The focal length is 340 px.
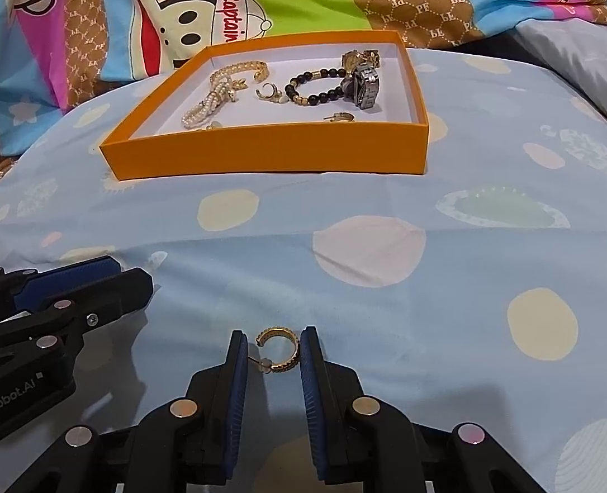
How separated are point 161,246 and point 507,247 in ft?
0.557

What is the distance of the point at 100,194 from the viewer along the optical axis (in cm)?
21.8

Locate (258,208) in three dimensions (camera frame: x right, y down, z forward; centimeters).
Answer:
(-2.3, -2.0, 17.8)

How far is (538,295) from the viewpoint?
121 millimetres

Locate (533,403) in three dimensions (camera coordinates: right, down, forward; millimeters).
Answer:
(84, 54, 94)

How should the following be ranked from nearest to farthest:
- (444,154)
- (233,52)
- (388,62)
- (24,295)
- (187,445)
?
(187,445), (24,295), (444,154), (388,62), (233,52)

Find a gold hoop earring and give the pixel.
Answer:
[280, 349]

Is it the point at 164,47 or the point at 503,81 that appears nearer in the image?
the point at 503,81

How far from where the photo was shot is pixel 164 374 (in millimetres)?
124

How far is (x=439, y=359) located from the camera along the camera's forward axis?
0.114m

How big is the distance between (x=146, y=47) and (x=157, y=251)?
0.417 meters

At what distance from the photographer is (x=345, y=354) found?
121 mm

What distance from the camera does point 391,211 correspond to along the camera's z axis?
0.164m

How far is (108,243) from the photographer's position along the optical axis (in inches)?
7.12

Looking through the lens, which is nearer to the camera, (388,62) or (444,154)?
(444,154)

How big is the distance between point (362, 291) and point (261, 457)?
7.4 cm

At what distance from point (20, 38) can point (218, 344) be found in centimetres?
68.9

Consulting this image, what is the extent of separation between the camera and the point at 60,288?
130 millimetres
